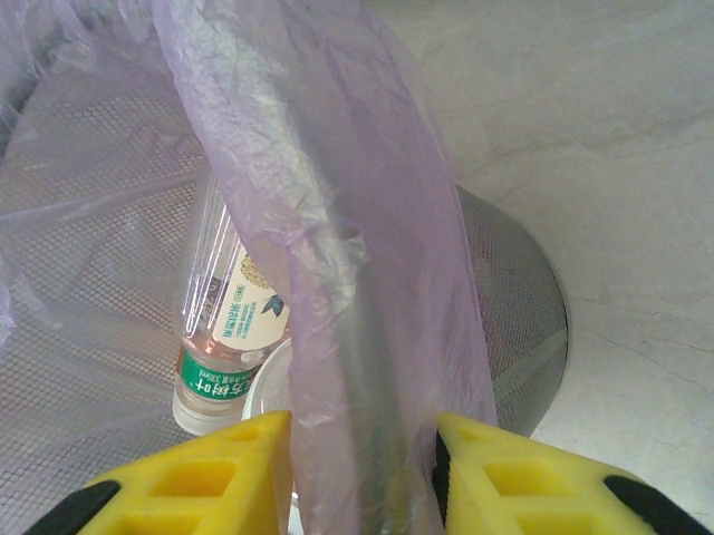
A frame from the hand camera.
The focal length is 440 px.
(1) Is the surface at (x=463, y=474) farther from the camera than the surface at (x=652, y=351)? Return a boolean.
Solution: False
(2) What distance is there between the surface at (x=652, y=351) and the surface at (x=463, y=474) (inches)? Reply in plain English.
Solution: A straight line from the surface at (x=652, y=351) to the surface at (x=463, y=474) would be 10.9 inches long.
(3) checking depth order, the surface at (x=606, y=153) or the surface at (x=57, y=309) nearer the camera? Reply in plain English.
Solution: Looking at the surface at (x=606, y=153) and the surface at (x=57, y=309), what sits nearer the lens is the surface at (x=57, y=309).
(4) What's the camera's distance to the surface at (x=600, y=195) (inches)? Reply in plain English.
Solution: The distance from the camera to the surface at (x=600, y=195) is 11.6 inches.
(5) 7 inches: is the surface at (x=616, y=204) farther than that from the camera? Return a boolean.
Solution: True
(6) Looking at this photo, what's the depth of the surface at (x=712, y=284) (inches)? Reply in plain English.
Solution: The camera sees the surface at (x=712, y=284) at a depth of 10.2 inches.
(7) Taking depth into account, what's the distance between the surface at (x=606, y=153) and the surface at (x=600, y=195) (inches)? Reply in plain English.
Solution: The distance from the surface at (x=606, y=153) to the surface at (x=600, y=195) is 1.1 inches.
